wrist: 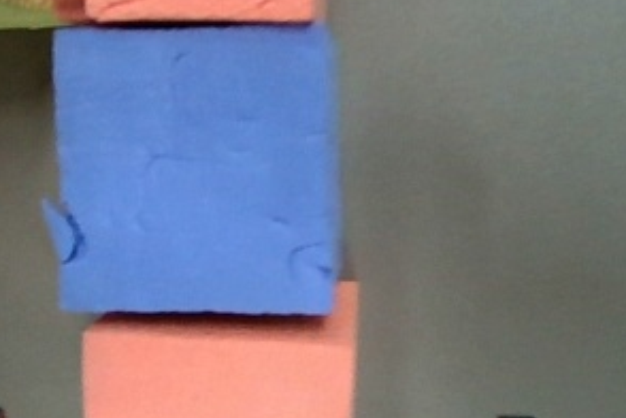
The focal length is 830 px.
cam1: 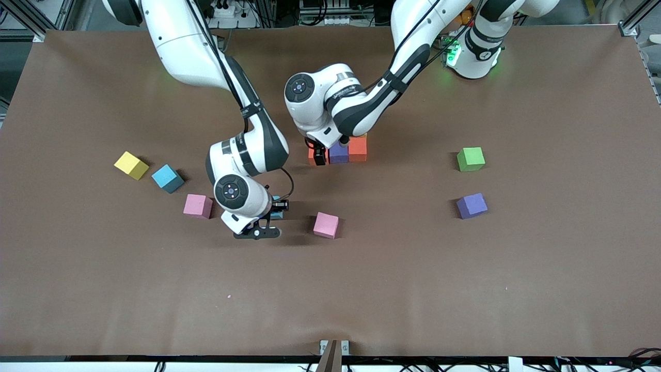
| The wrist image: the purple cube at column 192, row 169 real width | 5.9 centimetres |
